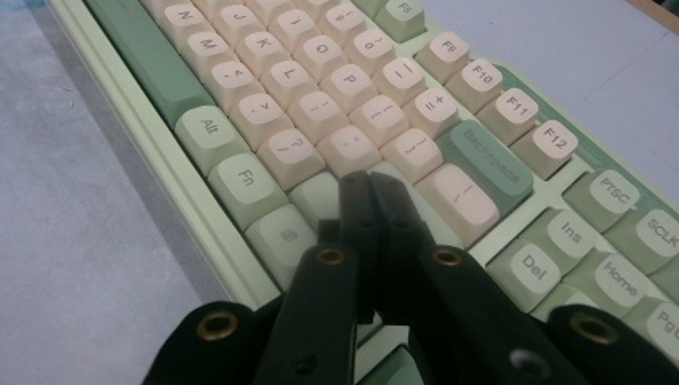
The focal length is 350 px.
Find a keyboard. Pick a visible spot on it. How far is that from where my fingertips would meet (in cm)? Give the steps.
Where the fingertips would meet: pixel (366, 212), depth ≈ 11.2 cm
Keyboard: pixel (321, 103), depth ≈ 12.8 cm
Ahead = object depth - fingertip depth = 12.8 - 11.2 = 1.6 cm
Right of the fingertips ≈ -1.5 cm
Down from the fingertips ≈ -3.9 cm
Straight-line distance = √(ahead² + right² + down²) = √(1.6² + (-1.5)² + (-3.9)²) = 4.5 cm
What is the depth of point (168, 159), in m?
0.116
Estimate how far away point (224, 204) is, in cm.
11.2
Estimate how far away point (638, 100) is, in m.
0.223
